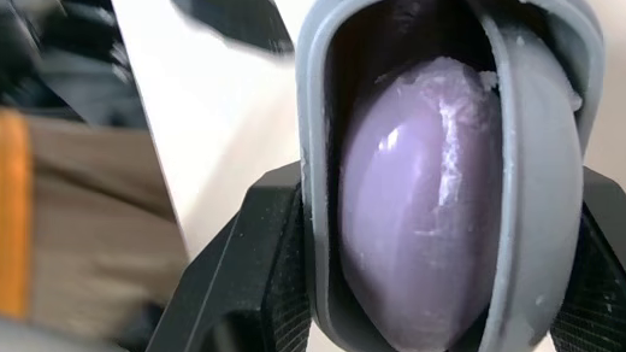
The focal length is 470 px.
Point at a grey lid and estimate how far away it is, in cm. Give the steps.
Pixel: (529, 297)
Opposite edges: (299, 135), (582, 184)
Span in the image = sqrt((582 - 299)**2 + (184 - 135)**2) = 287 px
True span ~ 3.8 cm
Distance = focal length * true span / span in the image = 470 * 3.8 / 287 = 6.2 cm
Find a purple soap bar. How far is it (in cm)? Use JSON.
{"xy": [421, 168], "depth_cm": 5.8}
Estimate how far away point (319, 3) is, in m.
0.06
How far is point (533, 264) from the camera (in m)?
0.06
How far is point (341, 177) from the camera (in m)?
0.07
